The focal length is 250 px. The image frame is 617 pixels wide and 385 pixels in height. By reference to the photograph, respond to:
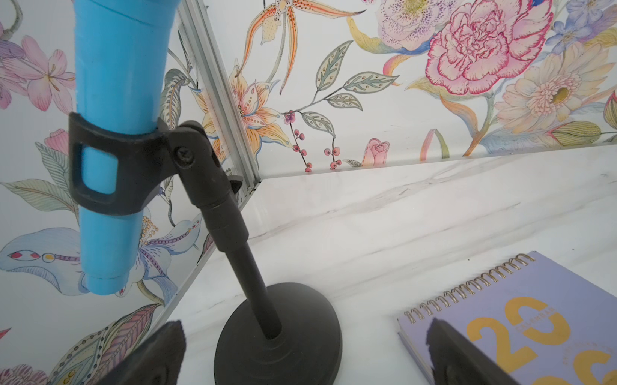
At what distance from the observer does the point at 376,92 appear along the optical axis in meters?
0.421

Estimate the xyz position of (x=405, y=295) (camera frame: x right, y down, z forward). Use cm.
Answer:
(9.0, 9.1, 23.5)

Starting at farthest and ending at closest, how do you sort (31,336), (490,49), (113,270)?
1. (490,49)
2. (31,336)
3. (113,270)

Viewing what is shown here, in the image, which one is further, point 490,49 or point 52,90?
point 490,49

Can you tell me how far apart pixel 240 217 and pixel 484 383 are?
0.134 meters

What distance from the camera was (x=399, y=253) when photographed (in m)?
0.278

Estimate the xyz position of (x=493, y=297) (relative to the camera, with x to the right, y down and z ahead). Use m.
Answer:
(0.156, 0.083, 0.212)

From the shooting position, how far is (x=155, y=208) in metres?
0.366

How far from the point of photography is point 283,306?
0.234m

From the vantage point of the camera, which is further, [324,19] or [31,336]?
[324,19]

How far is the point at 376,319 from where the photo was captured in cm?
22.1

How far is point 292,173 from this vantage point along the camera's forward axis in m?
0.533

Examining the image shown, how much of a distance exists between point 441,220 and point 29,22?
472 millimetres

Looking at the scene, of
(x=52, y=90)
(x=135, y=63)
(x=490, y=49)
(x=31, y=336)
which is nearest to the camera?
(x=135, y=63)

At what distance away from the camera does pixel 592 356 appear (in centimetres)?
16.4

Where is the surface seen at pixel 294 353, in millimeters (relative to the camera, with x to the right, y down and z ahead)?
(-11, 118, 197)

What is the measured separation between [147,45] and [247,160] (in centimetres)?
39.7

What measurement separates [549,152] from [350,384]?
42.7 cm

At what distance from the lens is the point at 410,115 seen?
429 mm

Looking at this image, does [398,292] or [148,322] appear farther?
[148,322]

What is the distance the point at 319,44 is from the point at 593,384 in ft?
1.448

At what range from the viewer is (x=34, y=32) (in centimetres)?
24.3

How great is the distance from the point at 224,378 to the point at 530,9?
1.730ft
